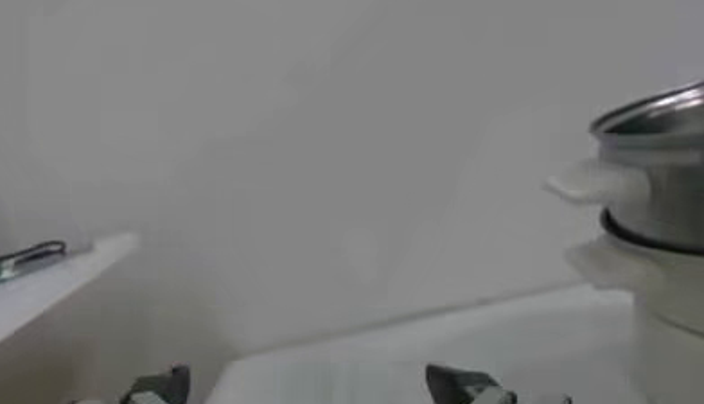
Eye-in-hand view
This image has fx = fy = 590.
Would point [701, 261] be more than 19 centimeters from the camera in this shot? Yes or no?
Yes
camera to point [613, 140] distance pls
[cm] Round it. Number only.
42
Depth comparison between point [428, 88] and point [584, 377]: which is farther?
point [428, 88]
Let me know the depth of point [573, 56]. [cm] Round it. Number only.
72
How far apart are point [613, 140] and point [631, 61] in real space, point to point in cm? Round it. Number only.
35
How far off is point [22, 137] from whoever took this picture in cm? Round it. Number only.
75
